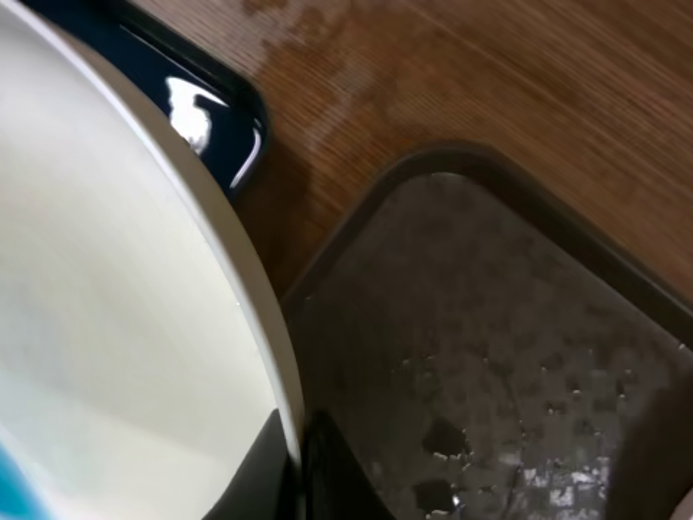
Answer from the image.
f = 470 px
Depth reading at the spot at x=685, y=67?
24.9 cm

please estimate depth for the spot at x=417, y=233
24.8 cm

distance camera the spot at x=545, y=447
25.6 cm

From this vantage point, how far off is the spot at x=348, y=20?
24.4 cm

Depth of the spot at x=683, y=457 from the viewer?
25.8 cm

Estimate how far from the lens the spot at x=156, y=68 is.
23.9 cm

